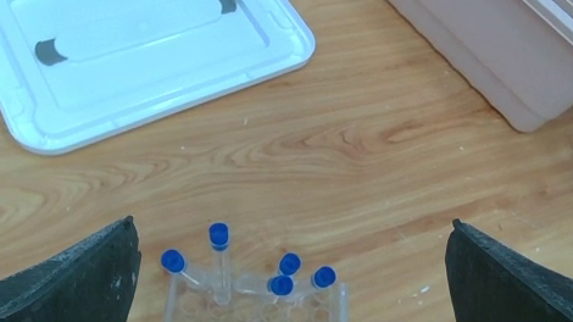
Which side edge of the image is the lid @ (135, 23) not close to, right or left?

Right

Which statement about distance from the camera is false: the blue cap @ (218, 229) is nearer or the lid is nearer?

The lid is nearer

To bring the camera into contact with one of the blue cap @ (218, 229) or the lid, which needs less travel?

The blue cap

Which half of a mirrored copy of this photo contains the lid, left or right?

Right

